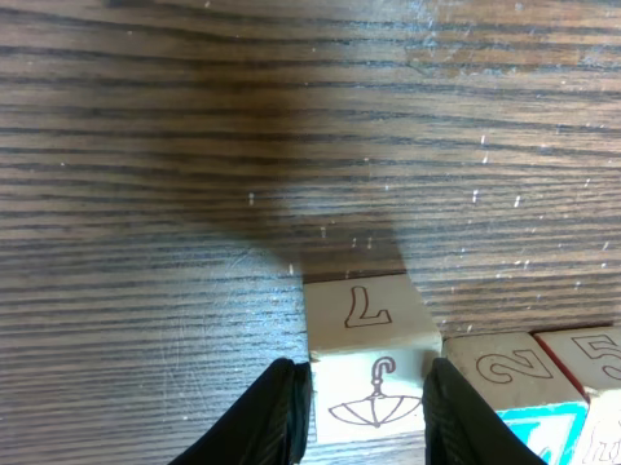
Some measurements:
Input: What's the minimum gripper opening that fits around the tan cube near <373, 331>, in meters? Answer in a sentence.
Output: Width-wise, the tan cube near <373, 331> comes in at 0.028 m.
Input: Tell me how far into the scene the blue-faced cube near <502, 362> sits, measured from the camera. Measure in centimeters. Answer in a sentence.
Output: Relative to the camera, the blue-faced cube near <502, 362> sits at a depth of 12.4 cm.
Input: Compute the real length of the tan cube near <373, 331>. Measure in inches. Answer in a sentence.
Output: The true length of the tan cube near <373, 331>, not its pixel size, is 1.6 in.
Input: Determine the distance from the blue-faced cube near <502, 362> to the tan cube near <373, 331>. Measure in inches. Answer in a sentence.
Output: distance from the blue-faced cube near <502, 362> to the tan cube near <373, 331> is roughly 2.0 in
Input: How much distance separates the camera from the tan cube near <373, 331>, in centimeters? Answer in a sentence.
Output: From the lens, the tan cube near <373, 331> is about 9.5 cm away.
